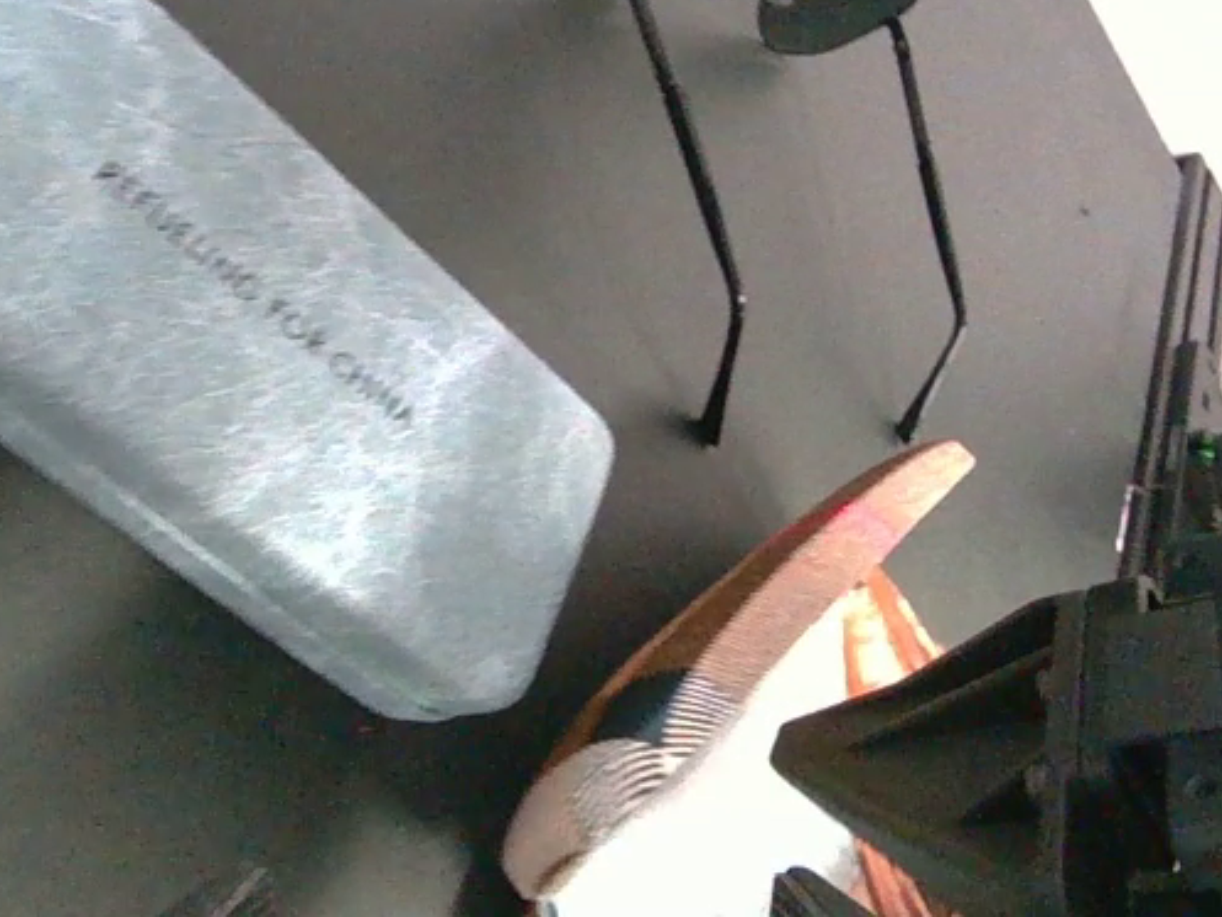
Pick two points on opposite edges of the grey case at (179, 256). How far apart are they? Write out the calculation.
Real size: about 7.0 cm
Edges: (26, 457), (282, 123)
Size in pixels = sqrt((282 - 26)^2 + (457 - 123)^2) = 421 px
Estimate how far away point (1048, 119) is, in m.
0.551
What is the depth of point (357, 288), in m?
0.190
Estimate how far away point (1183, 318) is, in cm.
60.9
